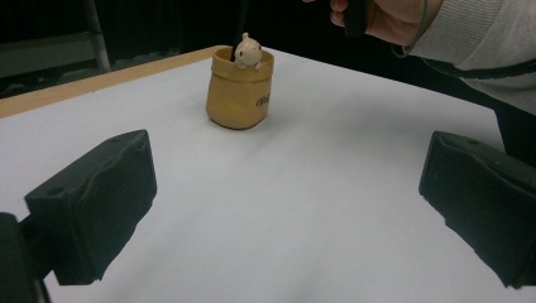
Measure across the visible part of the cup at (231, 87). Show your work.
Physical size ≈ 7.3 cm
Opposite edges: (208, 85), (270, 92)
Size in pixels = √((270 − 208)² + (92 − 85)²) = 62 px
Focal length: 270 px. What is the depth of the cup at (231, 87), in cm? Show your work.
Distance from the camera = focal length × physical size / size in pixels = 270 × 7.3 / 62 = 31.8 cm
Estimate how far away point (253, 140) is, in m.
0.315
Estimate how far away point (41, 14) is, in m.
1.526
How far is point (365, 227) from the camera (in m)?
0.223
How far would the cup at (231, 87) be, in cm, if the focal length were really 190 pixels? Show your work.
Distance from the camera = focal length × physical size / size in pixels = 190 × 7.3 / 62 = 22.4 cm
